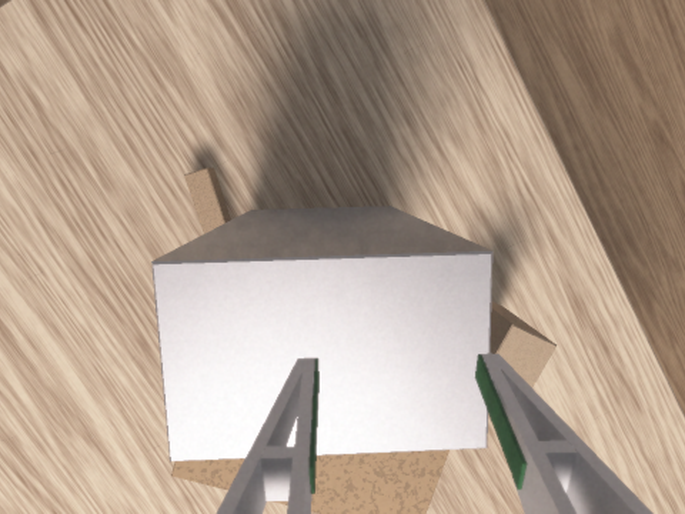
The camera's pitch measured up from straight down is 10°.
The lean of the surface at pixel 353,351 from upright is 90°.
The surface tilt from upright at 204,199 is 90°.
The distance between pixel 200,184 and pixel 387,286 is 211 millimetres.
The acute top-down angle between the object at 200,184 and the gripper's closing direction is 76°.
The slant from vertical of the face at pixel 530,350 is 90°.
